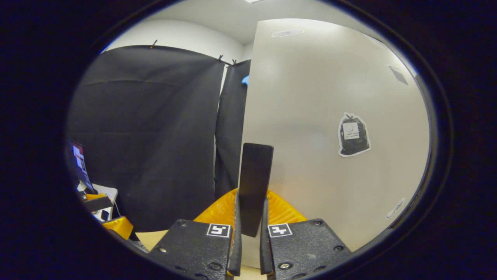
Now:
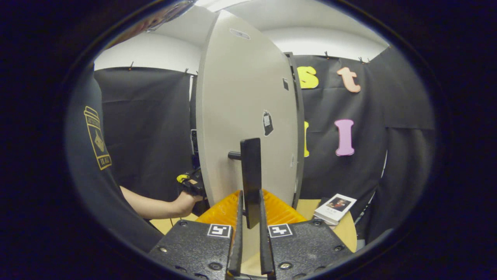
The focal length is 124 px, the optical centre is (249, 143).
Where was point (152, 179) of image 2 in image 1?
[159, 178]
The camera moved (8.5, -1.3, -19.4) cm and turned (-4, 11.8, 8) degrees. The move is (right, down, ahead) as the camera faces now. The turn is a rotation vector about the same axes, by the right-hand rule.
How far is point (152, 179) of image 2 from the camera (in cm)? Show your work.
In image 1: (159, 178)
Lens distortion: too large to triangulate
Depth by eye ~ 70.1 cm
